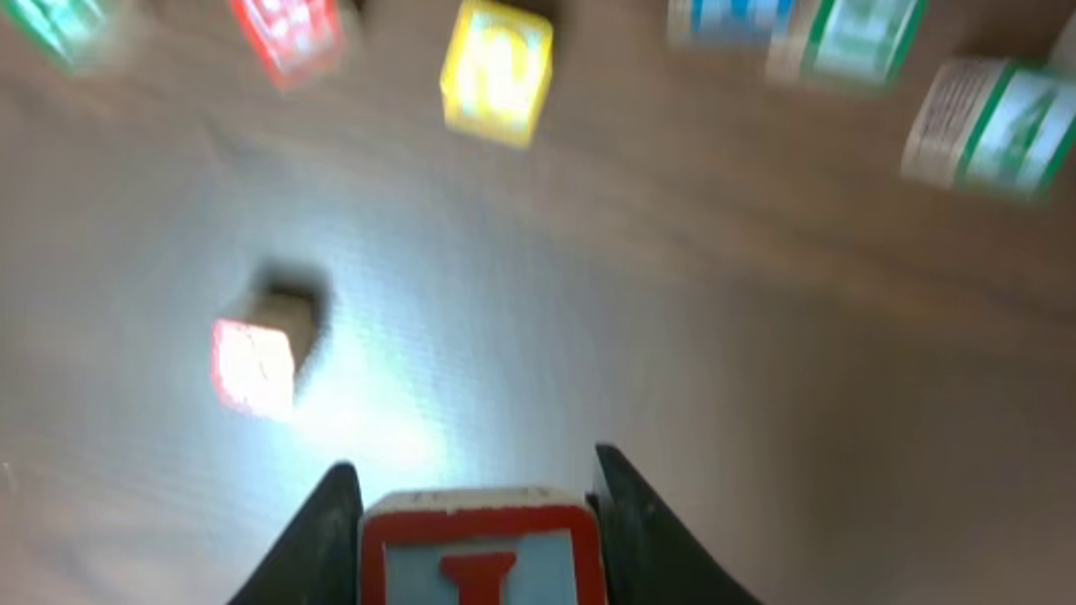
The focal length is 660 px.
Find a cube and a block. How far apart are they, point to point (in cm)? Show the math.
Cube: at (1001, 116), depth ≈ 19.9 cm
Block: at (496, 76), depth ≈ 20.7 cm
Difference in the image plane ≈ 15.5 cm
Depth difference = 20.7 - 19.9 = 0.8 cm
Straight-line distance = sqrt(difference in the image plane^2 + depth difference^2) = sqrt(15.5^2 + 0.8^2) = 15.5 cm
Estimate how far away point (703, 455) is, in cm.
28.1
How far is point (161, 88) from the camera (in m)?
0.25
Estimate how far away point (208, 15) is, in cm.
23.7
